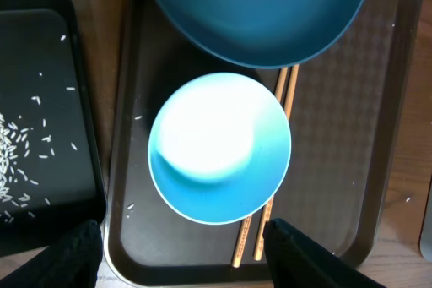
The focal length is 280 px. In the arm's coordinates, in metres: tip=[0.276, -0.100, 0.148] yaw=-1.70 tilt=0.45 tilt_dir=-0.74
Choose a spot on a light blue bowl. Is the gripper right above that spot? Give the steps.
Light blue bowl: at (220, 149)
Where the gripper would land: (133, 158)
Offset right in the image ≈ 0.082 m
Offset up in the image ≈ 0.007 m
Image right, in the arm's axes = (cos(yaw), sin(yaw)) = (cos(-1.70), sin(-1.70)) = (-0.129, -0.992)
Image up, in the arm's axes = (-sin(yaw), cos(yaw)) = (0.992, -0.129)
Move = offset right · image right + offset up · image up = 0.082 · (-0.129, -0.992) + 0.007 · (0.992, -0.129) = (-0.004, -0.082) m
New position = tip + move = (0.276, -0.100) + (-0.004, -0.082) = (0.272, -0.182) m
Length of the move = √((-0.004)² + (-0.082)²) = 0.082 m
Lined up (within 0.02 m)? 0.082 ≥ 0.02, so no
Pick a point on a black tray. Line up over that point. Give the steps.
Black tray: at (69, 194)
Where the gripper would land: (133, 158)
Offset right in the image ≈ -0.055 m
Offset up in the image ≈ -0.029 m
Image right, in the arm's axes = (cos(yaw), sin(yaw)) = (cos(-1.70), sin(-1.70)) = (-0.129, -0.992)
Image up, in the arm's axes = (-sin(yaw), cos(yaw)) = (0.992, -0.129)
Move = offset right · image right + offset up · image up = -0.055 · (-0.129, -0.992) + (-0.029) · (0.992, -0.129) = (-0.022, 0.058) m
New position = tip + move = (0.276, -0.100) + (-0.022, 0.058) = (0.254, -0.042) m
Length of the move = √((-0.022)² + 0.058²) = 0.062 m
Lined up before the move (within 0.02 m)? 0.062 ≥ 0.02, so no
